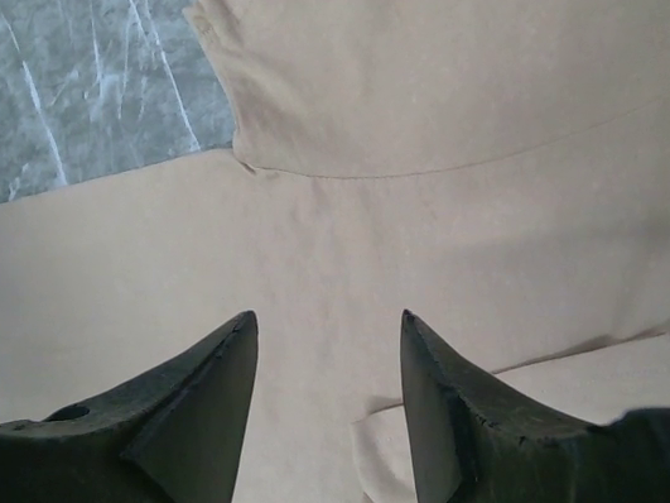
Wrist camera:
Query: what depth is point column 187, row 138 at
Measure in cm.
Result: 29.0
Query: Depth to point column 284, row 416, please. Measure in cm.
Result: 30.1
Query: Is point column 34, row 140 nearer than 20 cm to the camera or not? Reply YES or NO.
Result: NO
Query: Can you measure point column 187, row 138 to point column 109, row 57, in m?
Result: 0.072
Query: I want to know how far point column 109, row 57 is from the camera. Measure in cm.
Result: 30.1
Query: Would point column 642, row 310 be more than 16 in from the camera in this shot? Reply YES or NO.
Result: NO
